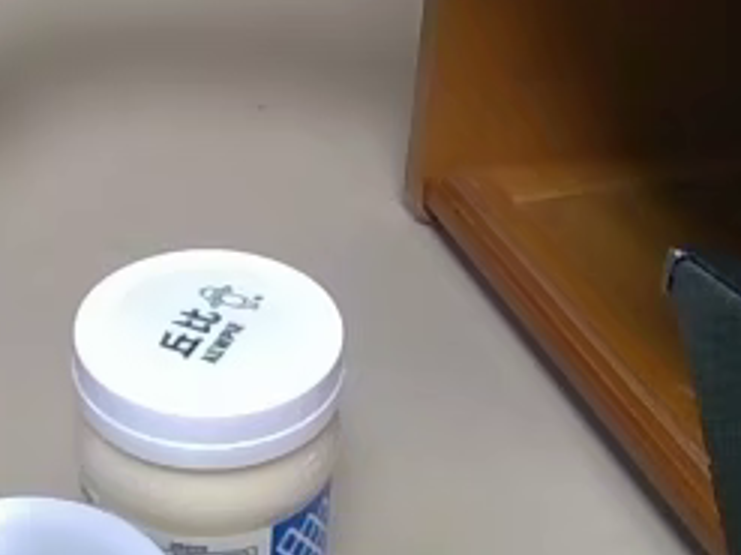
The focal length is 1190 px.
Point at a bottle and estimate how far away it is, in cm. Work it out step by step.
Position in the image: (208, 352)
Edges: (82, 483), (331, 483)
Span in pixels = 331 - 82 = 249 px
True span ≈ 5.2 cm
Depth = focal length * true span / span in pixels = 1190 * 5.2 / 249 = 24.9 cm
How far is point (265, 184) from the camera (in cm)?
47.5
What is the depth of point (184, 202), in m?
0.46
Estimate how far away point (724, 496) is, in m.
0.10
